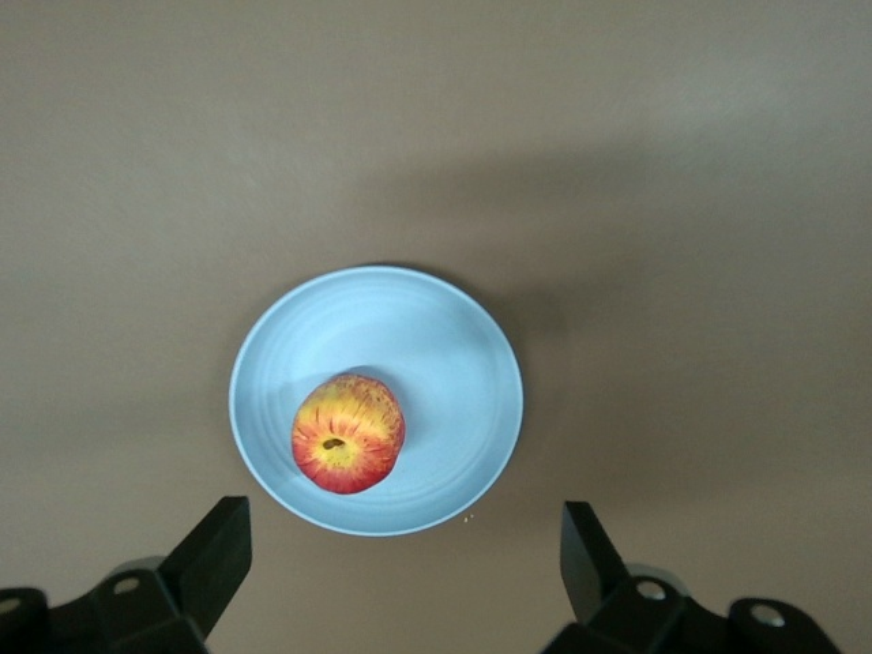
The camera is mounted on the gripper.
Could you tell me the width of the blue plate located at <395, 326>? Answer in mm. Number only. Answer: 199
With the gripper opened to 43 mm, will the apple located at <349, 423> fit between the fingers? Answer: No
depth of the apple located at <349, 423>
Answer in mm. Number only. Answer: 320
